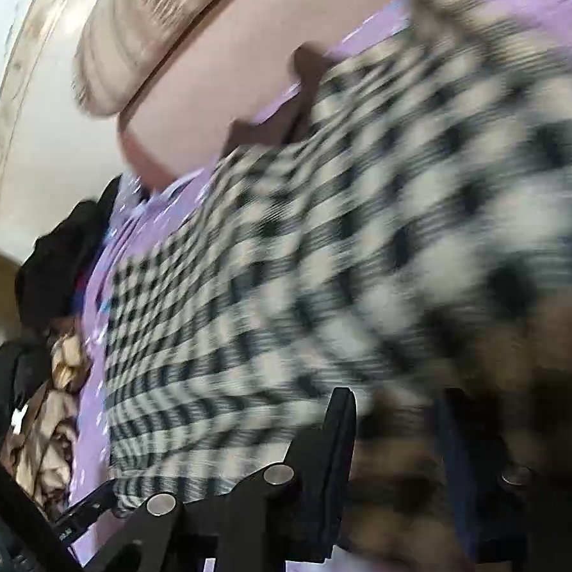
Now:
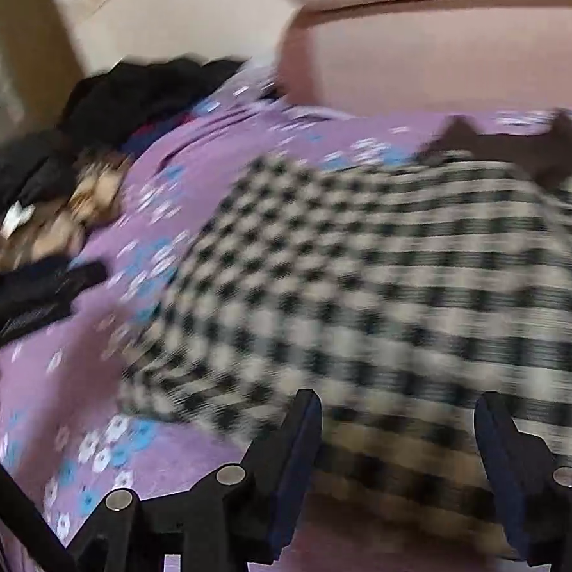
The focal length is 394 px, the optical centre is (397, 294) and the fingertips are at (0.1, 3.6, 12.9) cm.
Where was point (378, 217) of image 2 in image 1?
[180, 268]
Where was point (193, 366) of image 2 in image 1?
[140, 462]
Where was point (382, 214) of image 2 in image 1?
[182, 264]
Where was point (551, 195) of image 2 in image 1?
[292, 144]
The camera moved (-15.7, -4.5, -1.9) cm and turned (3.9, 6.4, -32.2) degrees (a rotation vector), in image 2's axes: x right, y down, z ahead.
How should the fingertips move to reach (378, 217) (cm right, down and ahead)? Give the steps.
Same point in image 1: (180, 268)
Lens distortion: too large to triangulate
Estimated depth ≈ 28.5 cm
Right of the camera = (x - centre x) × depth / focal length = (378 - 397) × 28.5 / 394 = -1.4 cm
Down from the camera = (y - centre y) × depth / focal length = (217 - 294) × 28.5 / 394 = -5.6 cm
Offset = (right, down, depth) - fingertips = (-1.4, -5.6, 28.5) - (0.1, 3.6, 12.9) = (-1.5, -9.2, 15.6) cm
Would the fingertips close on that exact spot? no
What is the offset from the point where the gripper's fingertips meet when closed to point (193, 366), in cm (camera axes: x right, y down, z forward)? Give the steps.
Same point in image 1: (140, 462)
Lens distortion: too large to triangulate
Estimated depth ≈ 22.8 cm
Right of the camera ≈ -13.3 cm
Down from the camera ≈ 4.7 cm
Offset = (right, down, depth) - fingertips = (-13.3, 4.7, 22.8) - (0.1, 3.6, 12.9) = (-13.4, 1.1, 9.9) cm
Would the fingertips close on that exact spot? no
